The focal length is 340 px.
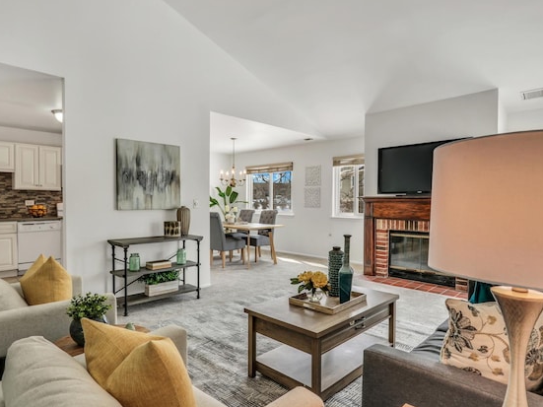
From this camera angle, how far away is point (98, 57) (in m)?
3.57

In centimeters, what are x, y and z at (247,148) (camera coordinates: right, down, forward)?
(-55, -126, 780)

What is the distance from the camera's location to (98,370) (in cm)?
98

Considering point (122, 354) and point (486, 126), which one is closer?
point (122, 354)

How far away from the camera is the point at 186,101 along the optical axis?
4331 mm

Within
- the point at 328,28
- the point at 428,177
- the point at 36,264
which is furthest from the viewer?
the point at 428,177

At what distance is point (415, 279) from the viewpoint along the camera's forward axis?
505 cm

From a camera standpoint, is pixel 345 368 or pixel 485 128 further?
pixel 485 128

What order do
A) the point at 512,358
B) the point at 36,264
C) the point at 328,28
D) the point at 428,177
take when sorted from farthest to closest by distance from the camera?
the point at 428,177 → the point at 328,28 → the point at 36,264 → the point at 512,358

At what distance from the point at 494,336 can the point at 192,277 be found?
12.2ft

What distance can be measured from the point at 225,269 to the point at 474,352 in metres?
4.70

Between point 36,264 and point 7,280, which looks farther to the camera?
point 7,280

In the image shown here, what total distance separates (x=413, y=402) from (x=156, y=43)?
425cm

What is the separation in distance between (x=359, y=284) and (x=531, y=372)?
11.8 ft

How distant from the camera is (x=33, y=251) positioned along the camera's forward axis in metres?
5.12

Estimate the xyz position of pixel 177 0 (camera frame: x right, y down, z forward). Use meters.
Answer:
(-1.09, -2.35, 3.90)

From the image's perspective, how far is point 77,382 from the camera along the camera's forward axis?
0.86m

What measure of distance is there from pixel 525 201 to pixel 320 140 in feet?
20.8

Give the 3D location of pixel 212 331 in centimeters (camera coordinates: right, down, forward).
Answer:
(-53, 114, 304)

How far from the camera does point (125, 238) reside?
3.83m

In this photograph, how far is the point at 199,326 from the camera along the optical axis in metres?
3.16

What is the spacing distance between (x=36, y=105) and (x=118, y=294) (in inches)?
103

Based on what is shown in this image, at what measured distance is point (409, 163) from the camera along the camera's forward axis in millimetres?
4889
